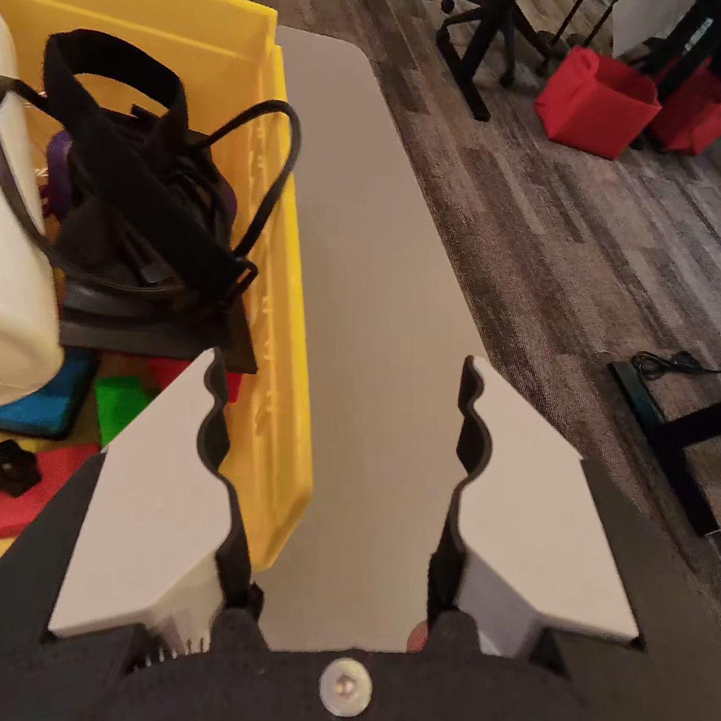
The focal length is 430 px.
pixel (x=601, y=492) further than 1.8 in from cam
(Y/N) Y
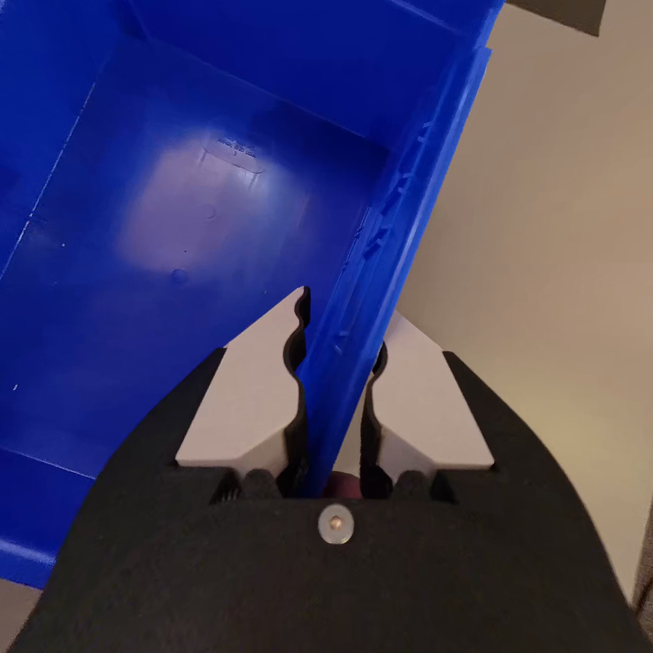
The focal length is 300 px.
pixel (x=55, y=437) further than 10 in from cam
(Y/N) N
